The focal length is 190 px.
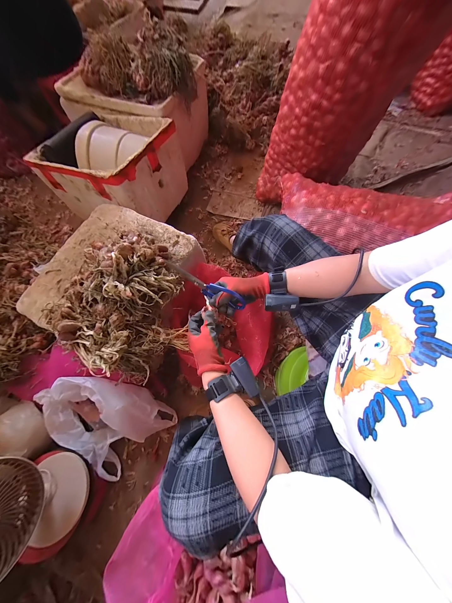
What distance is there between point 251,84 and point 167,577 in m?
2.530

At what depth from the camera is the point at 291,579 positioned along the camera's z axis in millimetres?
184

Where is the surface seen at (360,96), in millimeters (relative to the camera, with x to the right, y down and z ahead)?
(440, -670, 620)

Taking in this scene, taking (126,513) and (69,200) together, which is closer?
(126,513)

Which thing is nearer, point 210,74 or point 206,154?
point 206,154

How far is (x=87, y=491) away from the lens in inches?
24.47

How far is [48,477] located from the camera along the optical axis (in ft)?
2.009

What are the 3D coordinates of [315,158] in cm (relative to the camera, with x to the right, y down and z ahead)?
(39.4, -62.6, 83.2)

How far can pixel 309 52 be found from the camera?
2.179 ft

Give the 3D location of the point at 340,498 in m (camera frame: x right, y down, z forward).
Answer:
(0.137, 0.234, 0.226)

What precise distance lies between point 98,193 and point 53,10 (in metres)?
1.337

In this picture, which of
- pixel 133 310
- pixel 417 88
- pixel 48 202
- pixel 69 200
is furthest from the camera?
pixel 417 88

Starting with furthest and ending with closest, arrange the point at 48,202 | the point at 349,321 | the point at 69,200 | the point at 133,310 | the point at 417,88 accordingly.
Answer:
the point at 417,88
the point at 48,202
the point at 69,200
the point at 133,310
the point at 349,321

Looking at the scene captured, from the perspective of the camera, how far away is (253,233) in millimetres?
556

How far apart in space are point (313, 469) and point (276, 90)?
2348 millimetres

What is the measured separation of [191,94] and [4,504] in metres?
1.649

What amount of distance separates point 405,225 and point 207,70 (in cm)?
202.1

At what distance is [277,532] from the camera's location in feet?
0.716

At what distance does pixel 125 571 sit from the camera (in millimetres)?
364

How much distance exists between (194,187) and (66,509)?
58.79 inches

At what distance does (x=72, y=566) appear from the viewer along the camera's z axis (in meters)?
0.600

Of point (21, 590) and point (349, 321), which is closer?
point (349, 321)

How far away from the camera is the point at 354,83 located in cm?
58.2
